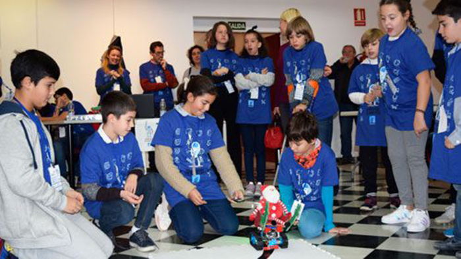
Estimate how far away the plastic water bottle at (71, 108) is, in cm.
461.9
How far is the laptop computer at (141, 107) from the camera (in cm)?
443.8
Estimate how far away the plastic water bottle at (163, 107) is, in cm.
481.6
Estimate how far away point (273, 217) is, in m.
2.270
